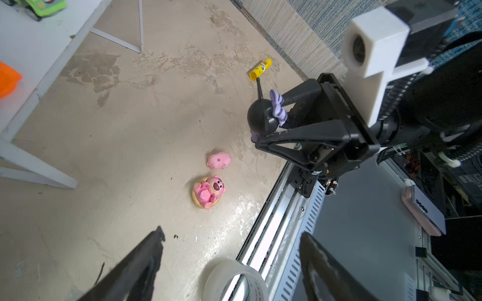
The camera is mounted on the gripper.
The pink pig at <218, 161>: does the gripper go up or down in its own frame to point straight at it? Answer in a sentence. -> The gripper should go down.
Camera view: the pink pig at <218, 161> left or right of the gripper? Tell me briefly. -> Left, no doubt.
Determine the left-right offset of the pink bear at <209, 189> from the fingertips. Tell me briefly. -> Should be 3.6 cm left.
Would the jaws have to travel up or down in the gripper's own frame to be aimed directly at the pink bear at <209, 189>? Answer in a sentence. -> It's down.
